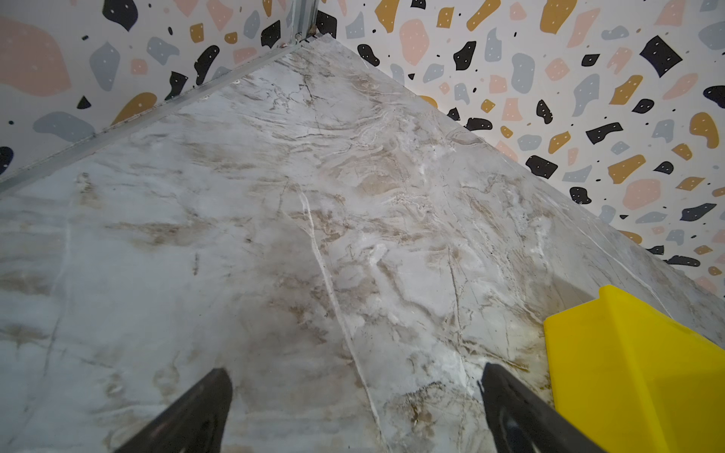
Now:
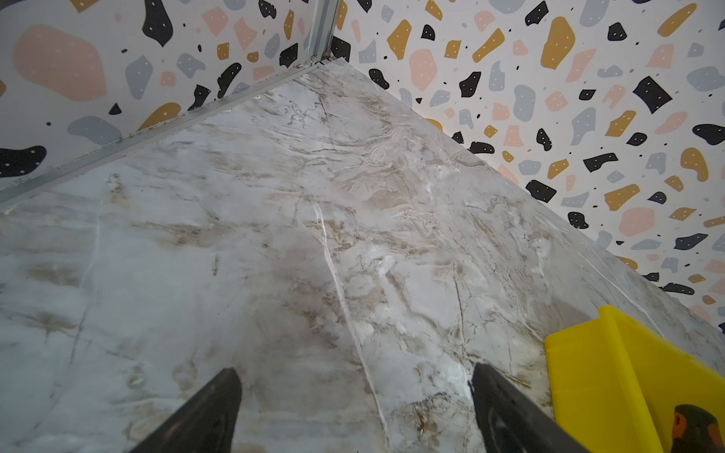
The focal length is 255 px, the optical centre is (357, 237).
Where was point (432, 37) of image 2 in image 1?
[422, 6]
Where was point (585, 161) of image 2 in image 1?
[587, 132]
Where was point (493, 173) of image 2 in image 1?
[491, 150]
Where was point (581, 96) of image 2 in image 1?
[584, 62]
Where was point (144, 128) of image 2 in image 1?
[118, 122]
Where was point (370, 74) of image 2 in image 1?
[359, 50]
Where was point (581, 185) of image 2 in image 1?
[583, 159]
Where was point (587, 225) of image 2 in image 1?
[589, 200]
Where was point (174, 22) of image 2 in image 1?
[138, 2]
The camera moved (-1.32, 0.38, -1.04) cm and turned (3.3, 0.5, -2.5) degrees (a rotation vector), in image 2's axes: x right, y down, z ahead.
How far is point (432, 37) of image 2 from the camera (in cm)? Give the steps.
In image 1: (422, 6)
Lens distortion: small, but non-square pixels can throw off triangulation
Depth by eye ≈ 44.3 cm
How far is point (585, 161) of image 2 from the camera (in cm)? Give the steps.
In image 1: (587, 132)
Lens distortion: small
Without the rotation = (587, 132) rotated by (-3.3, -0.5, 2.5) degrees = (582, 159)
Shift in x = 582 - 585 = -3 px, too small to triangulate
Depth by eye ≈ 46.9 cm
